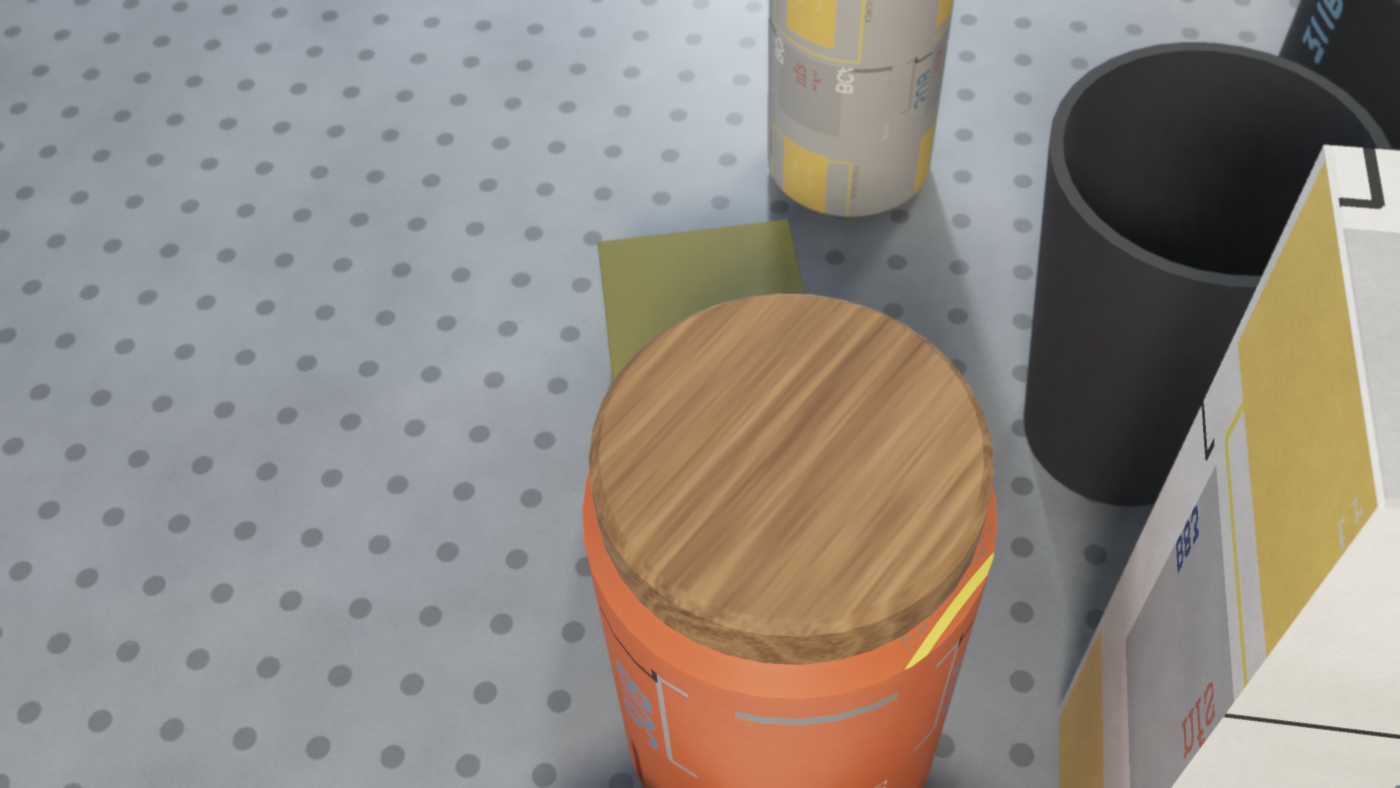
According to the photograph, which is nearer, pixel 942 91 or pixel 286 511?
pixel 286 511

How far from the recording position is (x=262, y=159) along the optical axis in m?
0.463

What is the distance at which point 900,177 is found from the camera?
16.68 inches

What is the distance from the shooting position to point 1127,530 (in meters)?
0.371

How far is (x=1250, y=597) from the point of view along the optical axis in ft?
0.635

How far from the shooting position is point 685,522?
0.745ft

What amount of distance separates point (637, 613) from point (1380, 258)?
0.129m

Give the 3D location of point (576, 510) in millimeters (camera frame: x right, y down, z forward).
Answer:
(-34, 32, 381)

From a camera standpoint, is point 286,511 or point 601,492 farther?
point 286,511

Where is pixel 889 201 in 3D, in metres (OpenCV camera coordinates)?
(0.060, -0.060, 0.430)

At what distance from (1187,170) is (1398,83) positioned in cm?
7.3

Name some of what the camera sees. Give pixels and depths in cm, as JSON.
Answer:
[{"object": "cup", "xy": [1183, 196], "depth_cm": 35.3}]

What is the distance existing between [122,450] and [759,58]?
24.7 centimetres

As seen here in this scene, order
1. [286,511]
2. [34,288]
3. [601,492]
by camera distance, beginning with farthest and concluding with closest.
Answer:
[34,288] → [286,511] → [601,492]

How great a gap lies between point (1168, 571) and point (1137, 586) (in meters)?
0.025

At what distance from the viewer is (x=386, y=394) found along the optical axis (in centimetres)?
40.6

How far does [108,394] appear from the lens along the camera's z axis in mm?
409

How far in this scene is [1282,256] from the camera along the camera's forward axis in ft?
0.639
